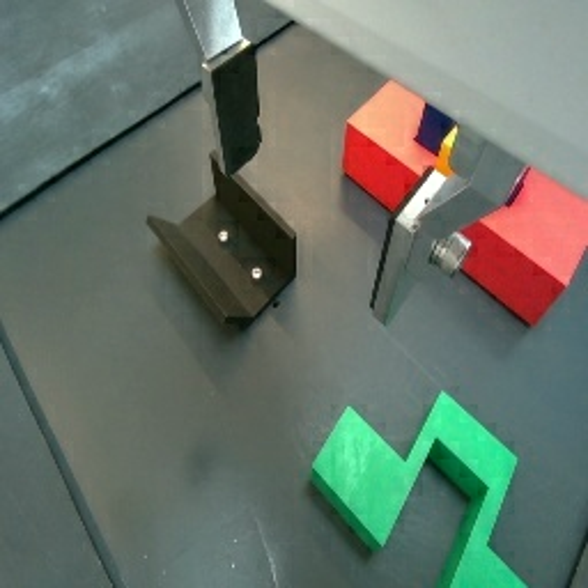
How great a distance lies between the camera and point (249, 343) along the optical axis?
0.327 meters

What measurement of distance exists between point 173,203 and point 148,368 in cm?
15.1

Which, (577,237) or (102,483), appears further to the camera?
(577,237)

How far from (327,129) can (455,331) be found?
245mm

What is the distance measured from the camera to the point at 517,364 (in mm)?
318

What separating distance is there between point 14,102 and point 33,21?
0.072 meters

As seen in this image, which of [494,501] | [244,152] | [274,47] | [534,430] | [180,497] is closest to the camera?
[244,152]

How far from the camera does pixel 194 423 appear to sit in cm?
29.6

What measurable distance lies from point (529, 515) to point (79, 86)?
54.9cm

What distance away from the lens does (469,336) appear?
33.0cm

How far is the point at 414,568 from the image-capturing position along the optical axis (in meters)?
0.251

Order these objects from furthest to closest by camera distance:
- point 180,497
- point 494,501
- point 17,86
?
point 17,86, point 180,497, point 494,501

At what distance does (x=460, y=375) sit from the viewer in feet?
1.027

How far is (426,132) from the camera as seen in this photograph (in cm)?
35.2

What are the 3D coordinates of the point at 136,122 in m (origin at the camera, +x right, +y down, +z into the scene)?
(-0.191, -0.163, 0.452)

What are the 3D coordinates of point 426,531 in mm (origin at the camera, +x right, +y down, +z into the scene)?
(102, 131, 261)

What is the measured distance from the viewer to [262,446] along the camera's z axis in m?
0.288

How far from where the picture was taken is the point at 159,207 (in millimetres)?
398

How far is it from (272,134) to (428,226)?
1.223ft

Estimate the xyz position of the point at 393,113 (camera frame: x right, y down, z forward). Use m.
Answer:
(0.114, -0.145, 0.382)

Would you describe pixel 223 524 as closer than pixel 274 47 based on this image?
Yes

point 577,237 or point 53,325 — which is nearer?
point 577,237

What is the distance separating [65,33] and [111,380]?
12.54 inches
